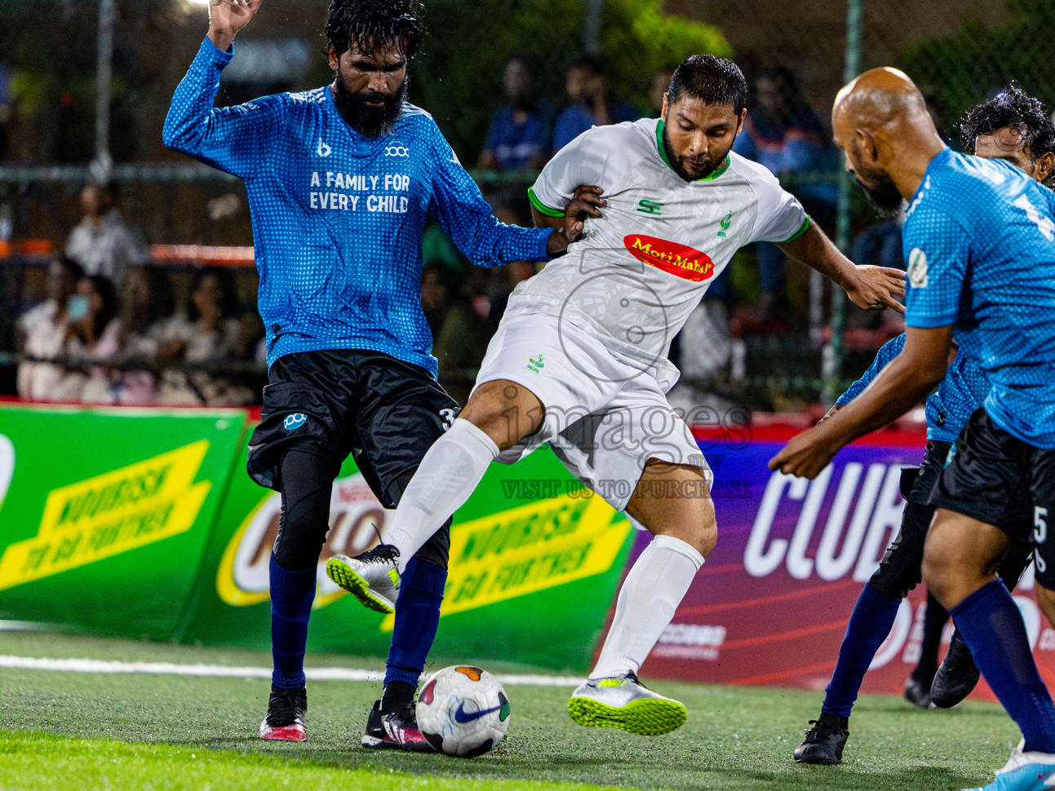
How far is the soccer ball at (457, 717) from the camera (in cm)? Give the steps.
Edges: (415, 711), (510, 711)
Actual size ≈ 29.1 cm
Size in pixels = 510 - 415 = 95 px
Focal length ≈ 2760 px
Distance from the camera = focal length * actual size / size in pixels = 2760 * 29.1 / 95 = 845.4 cm
